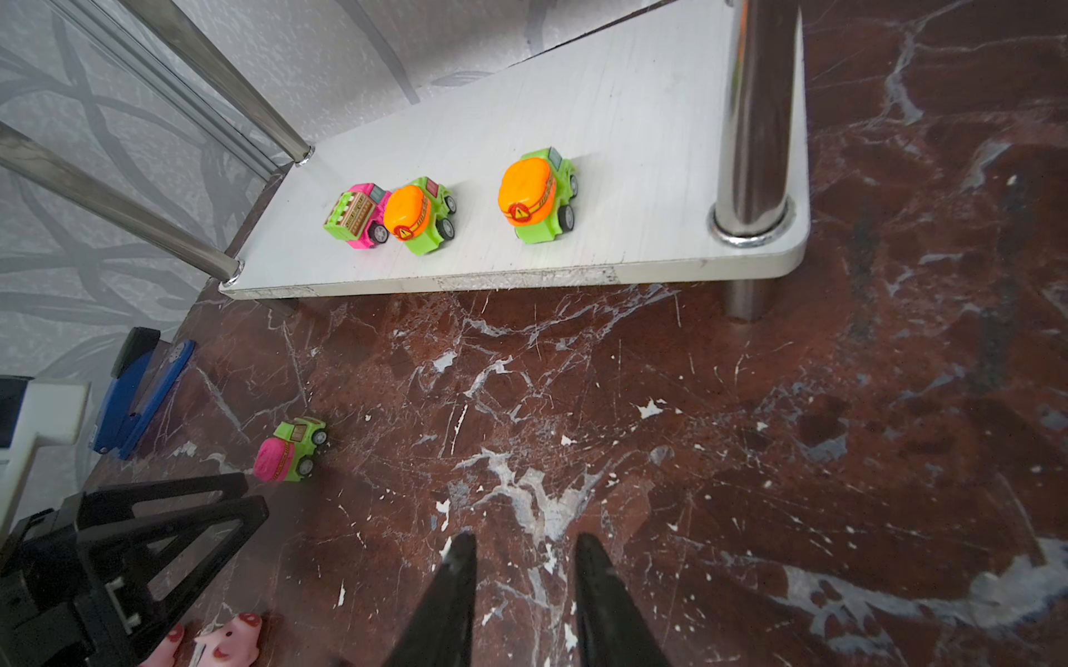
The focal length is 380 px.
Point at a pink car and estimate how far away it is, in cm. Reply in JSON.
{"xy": [354, 223], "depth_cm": 26.3}
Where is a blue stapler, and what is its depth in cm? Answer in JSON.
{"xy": [135, 394], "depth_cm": 48.9}
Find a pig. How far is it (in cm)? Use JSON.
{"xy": [220, 642], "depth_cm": 23.9}
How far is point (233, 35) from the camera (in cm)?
54.7
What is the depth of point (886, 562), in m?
0.14
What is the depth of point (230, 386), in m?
0.43
